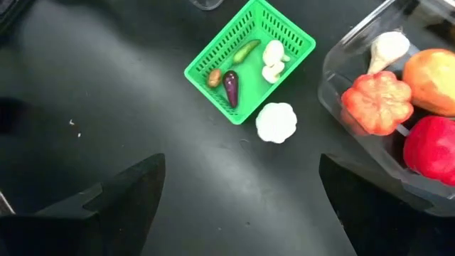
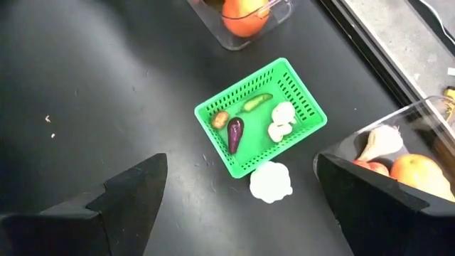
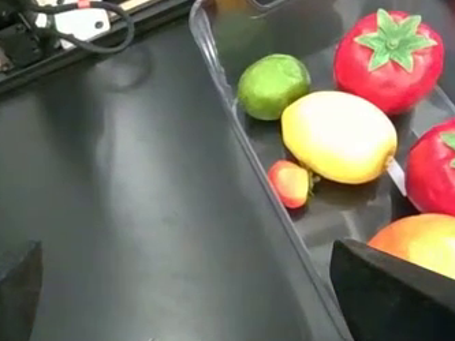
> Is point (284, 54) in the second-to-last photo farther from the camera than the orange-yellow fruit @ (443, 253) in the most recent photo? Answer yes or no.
Yes
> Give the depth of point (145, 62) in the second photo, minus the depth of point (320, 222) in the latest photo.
0.064 metres
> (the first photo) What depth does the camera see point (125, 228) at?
Roughly 0.071 metres
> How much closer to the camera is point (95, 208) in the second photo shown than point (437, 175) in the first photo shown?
0.199 metres
